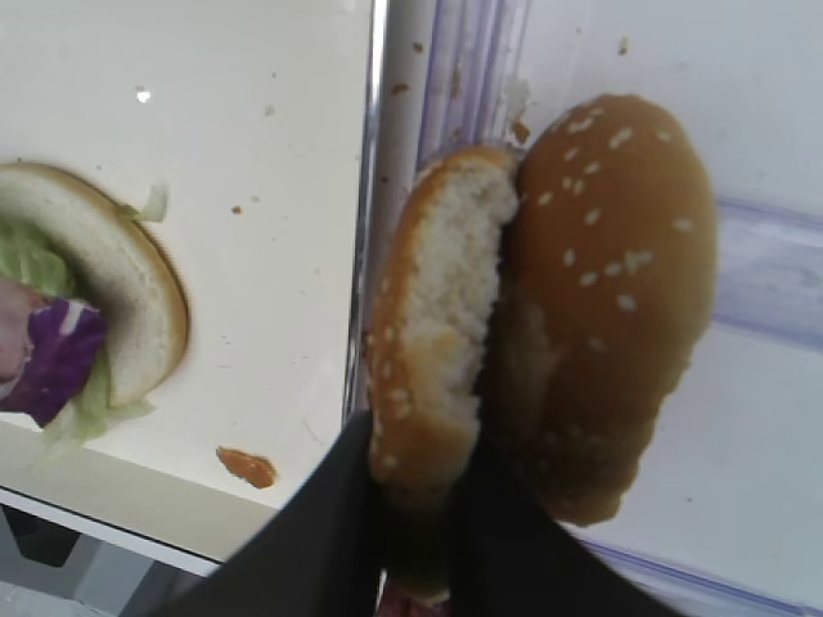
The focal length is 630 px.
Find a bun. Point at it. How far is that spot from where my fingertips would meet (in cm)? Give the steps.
Where the fingertips would meet: pixel (414, 462), depth ≈ 11.9 cm
Bun: pixel (124, 273), depth ≈ 20.1 cm
Forward = object depth − fingertip depth = 20.1 − 11.9 = 8.2 cm
Right of the fingertips ≈ -9.2 cm
Down from the fingertips ≈ -3.8 cm
Total distance = √(forward² + right² + down²) = √(8.2² + (-9.2)² + (-3.8)²) = 12.9 cm
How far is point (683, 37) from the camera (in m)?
0.140
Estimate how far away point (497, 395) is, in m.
0.115
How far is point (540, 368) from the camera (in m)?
0.104
